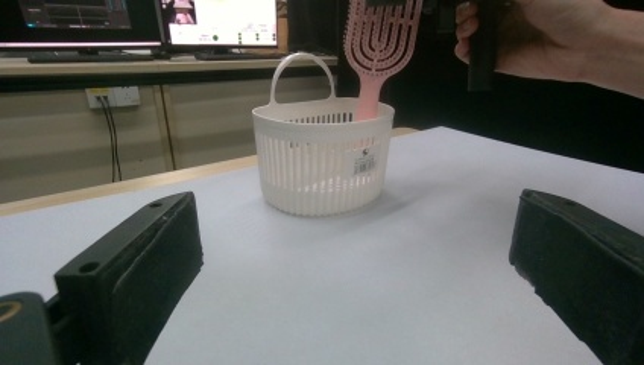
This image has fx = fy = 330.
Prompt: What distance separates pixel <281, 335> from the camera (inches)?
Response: approx. 8.2 inches

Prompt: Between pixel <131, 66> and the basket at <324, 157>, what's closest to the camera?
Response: the basket at <324, 157>

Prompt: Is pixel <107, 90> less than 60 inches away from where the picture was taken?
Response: yes

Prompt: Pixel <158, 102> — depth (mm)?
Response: approx. 1355 millimeters

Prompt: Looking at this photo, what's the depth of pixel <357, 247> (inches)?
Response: approx. 11.7 inches

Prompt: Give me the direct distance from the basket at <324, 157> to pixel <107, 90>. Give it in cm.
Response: approx. 124.3 centimeters

